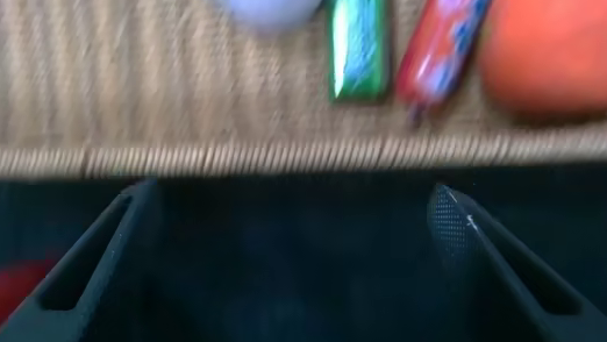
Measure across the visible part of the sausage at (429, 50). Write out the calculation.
True span ~ 2.7 cm
Edges: (409, 42), (462, 64)
Span in the image = sqrt((462 - 409)**2 + (64 - 42)**2) = 57 px
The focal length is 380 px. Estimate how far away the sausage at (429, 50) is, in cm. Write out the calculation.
Depth = focal length * true span / span in the image = 380 * 2.7 / 57 = 18.0 cm
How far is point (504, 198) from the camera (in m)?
0.216
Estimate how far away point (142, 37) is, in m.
0.219
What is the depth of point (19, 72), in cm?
22.7
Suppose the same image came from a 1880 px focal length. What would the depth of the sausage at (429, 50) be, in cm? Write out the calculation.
Depth = focal length * true span / span in the image = 1880 * 2.7 / 57 = 89.1 cm
